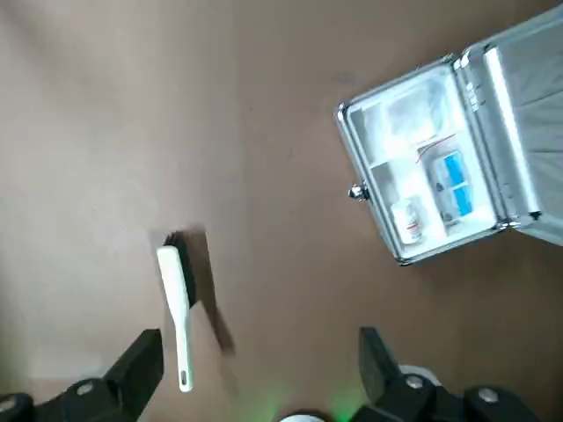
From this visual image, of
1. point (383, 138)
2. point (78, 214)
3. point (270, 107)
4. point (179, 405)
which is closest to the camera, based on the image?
point (383, 138)

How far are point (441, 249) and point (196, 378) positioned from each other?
56.4 cm

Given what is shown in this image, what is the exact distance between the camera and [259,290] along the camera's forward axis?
659 millimetres

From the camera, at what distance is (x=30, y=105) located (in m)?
0.593

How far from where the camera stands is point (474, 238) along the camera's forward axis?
49.1 cm

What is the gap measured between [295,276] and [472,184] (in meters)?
0.337

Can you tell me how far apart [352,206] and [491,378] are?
18.01 inches

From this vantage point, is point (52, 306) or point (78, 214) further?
point (52, 306)

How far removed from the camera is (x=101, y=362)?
2.406 feet

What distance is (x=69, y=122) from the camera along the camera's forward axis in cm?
59.7

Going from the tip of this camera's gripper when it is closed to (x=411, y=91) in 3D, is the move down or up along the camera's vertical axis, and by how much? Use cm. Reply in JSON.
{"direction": "up", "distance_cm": 21.2}

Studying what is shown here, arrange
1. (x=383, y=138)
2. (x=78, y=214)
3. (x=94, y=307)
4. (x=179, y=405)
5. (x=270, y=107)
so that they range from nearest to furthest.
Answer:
(x=383, y=138) < (x=270, y=107) < (x=78, y=214) < (x=94, y=307) < (x=179, y=405)

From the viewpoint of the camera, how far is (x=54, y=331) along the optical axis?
719 mm

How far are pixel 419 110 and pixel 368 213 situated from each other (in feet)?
0.674

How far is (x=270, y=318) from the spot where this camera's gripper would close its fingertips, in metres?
0.541

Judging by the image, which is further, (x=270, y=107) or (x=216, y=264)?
(x=216, y=264)

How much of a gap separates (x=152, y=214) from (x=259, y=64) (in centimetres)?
33.0

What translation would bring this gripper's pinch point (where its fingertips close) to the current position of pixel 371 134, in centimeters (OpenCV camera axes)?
(13.1, -16.3, 31.3)

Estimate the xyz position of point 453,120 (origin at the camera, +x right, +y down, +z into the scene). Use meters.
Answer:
(0.232, -0.125, 0.461)

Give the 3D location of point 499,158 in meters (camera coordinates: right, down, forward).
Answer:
(0.289, -0.072, 0.451)

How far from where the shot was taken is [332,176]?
58.9 centimetres

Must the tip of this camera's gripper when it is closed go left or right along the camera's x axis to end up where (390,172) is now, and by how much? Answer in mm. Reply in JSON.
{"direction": "right", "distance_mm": 163}

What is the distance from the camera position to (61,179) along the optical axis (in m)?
0.626

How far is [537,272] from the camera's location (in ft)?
1.998

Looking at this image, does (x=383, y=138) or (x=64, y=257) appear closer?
(x=383, y=138)

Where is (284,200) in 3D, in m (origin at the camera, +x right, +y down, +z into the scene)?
(0.003, -0.021, 0.607)

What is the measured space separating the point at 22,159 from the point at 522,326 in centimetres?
98.3
